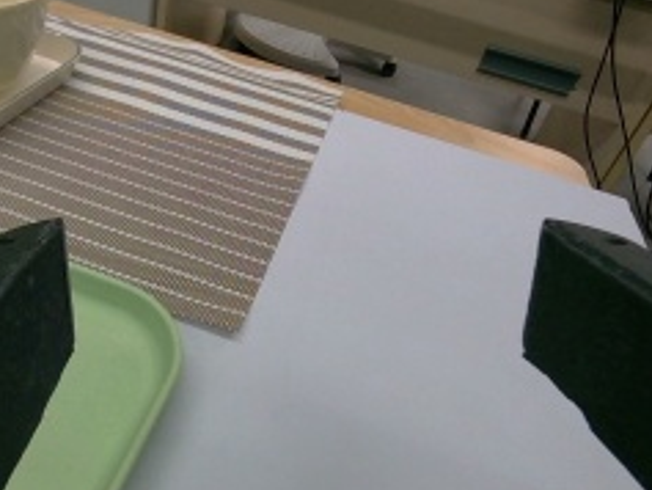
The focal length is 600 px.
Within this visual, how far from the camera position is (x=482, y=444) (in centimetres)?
23.3

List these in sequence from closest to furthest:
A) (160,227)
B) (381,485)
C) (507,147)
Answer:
(381,485)
(160,227)
(507,147)

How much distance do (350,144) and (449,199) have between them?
0.072 m

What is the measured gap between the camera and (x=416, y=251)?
1.039ft

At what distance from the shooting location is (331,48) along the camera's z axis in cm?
199.3

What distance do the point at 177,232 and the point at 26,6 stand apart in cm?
13.8

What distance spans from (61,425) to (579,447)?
19.0cm

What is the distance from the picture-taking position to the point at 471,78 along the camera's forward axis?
4.671 feet

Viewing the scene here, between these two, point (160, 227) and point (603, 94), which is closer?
point (160, 227)

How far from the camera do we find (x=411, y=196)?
35.9 cm

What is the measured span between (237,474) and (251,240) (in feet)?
0.398

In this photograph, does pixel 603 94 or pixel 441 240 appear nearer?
pixel 441 240

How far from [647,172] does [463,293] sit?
57.03 inches

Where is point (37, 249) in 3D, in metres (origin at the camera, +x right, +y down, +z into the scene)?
(-0.041, 0.001, 0.080)

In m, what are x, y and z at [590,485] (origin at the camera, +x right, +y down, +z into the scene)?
(0.093, 0.086, 0.232)

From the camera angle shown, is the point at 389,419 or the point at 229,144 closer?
the point at 389,419

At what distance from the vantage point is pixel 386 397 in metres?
0.236

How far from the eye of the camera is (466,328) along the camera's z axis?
0.920 feet

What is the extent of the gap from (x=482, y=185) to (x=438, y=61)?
43.60 inches

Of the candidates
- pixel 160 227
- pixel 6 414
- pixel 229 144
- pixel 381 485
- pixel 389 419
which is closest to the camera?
pixel 6 414

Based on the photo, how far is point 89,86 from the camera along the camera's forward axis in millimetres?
361

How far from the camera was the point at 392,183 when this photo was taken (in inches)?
14.37

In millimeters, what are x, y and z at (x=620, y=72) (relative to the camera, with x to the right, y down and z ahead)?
(624, -371, 1353)
